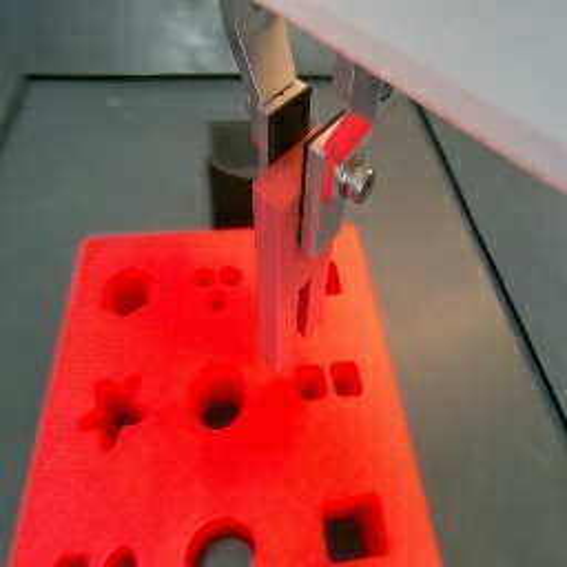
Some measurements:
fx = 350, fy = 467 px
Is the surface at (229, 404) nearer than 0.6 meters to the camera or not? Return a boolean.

True

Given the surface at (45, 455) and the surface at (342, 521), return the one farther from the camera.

The surface at (342, 521)

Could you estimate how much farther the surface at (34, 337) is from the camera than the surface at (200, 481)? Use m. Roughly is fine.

0.09 meters

